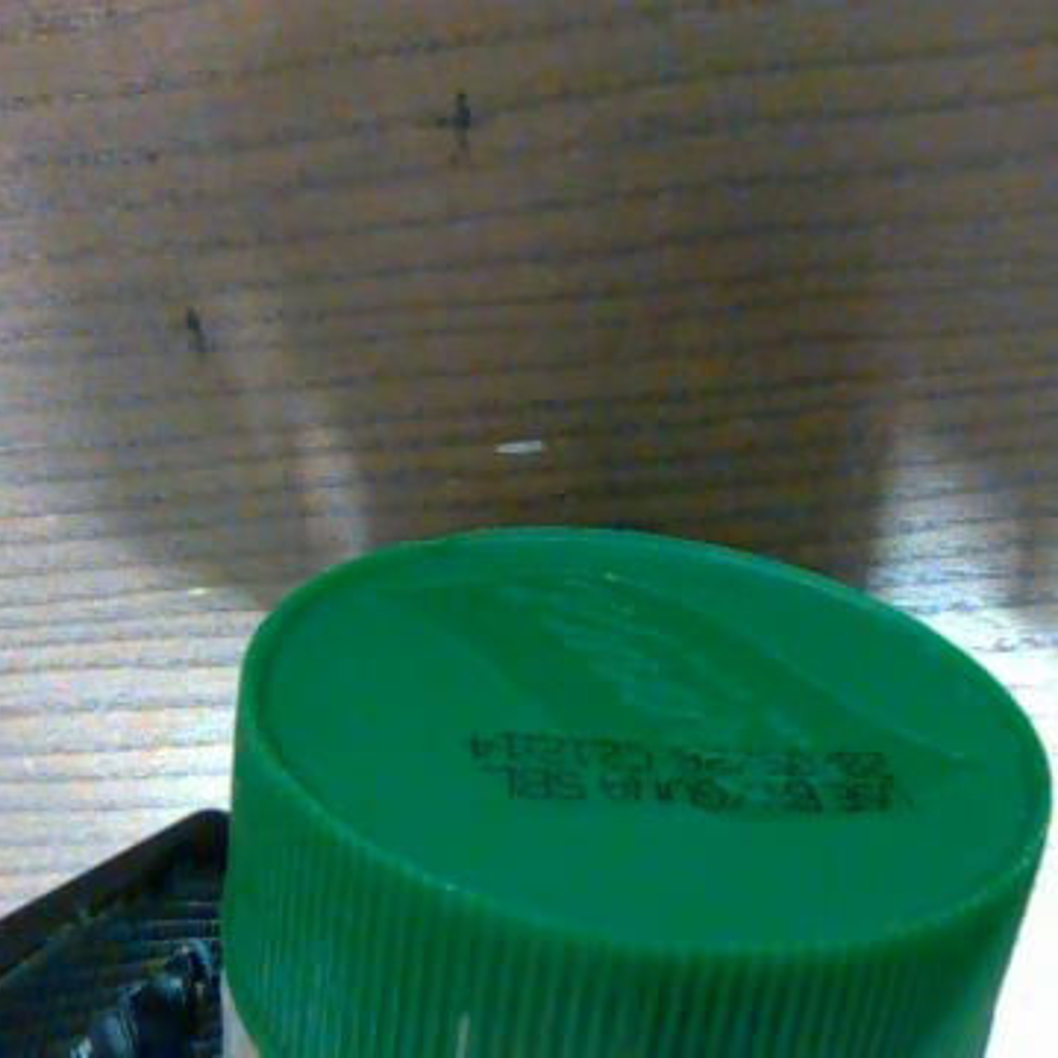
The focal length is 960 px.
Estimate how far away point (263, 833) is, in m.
0.07
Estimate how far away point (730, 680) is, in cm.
8.3
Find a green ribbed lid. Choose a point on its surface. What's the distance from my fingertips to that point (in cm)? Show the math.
Where the fingertips would meet: at (656, 868), depth: about 9.5 cm
Green ribbed lid: at (642, 792), depth: about 7.1 cm
Ahead = object depth - fingertip depth = 7.1 - 9.5 = -2.4 cm
Right of the fingertips: about -0.1 cm
Down from the fingertips: about -1.4 cm
Total distance = sqrt(ahead^2 + right^2 + down^2) = sqrt((-2.4)^2 + (-0.1)^2 + (-1.4)^2) = 2.8 cm
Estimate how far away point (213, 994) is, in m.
0.09
